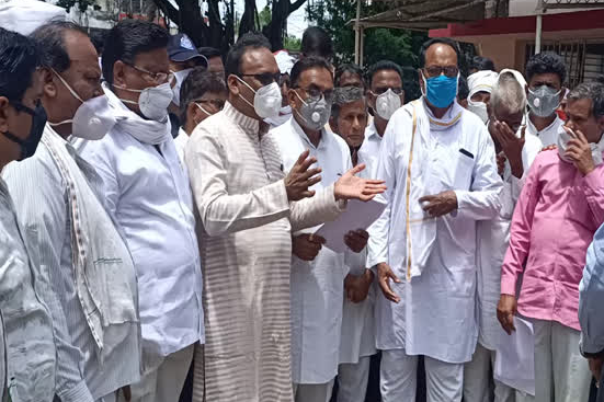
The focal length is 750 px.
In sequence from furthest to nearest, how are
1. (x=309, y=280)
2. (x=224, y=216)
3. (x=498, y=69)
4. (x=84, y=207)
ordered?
1. (x=498, y=69)
2. (x=309, y=280)
3. (x=224, y=216)
4. (x=84, y=207)

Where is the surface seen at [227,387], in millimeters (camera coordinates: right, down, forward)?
(-322, 807, 3258)

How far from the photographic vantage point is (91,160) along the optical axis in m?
2.88

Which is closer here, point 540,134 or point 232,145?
point 232,145

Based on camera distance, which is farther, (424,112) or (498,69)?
(498,69)

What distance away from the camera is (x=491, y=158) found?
415 centimetres

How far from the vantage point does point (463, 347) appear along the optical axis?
402 centimetres

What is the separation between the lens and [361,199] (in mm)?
3181

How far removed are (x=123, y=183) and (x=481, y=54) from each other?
12.1 metres

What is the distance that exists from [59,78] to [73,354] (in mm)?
988

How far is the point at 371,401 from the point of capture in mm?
4839

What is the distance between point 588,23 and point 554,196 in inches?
320

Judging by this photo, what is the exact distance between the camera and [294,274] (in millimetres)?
3730

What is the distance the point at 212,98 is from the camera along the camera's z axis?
14.3 feet

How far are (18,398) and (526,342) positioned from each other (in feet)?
9.09

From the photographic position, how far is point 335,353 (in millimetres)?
3830

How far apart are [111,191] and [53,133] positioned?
44 centimetres

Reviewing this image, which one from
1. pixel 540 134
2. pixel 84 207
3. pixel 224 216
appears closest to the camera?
pixel 84 207

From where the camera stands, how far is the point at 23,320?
1913 mm

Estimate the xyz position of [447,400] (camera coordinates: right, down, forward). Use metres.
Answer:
(0.79, 1.08, 4.04)

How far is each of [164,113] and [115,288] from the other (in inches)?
36.9

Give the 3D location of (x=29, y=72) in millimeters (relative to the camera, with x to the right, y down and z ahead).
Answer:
(-718, -338, 2001)

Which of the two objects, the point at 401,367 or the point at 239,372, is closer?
the point at 239,372
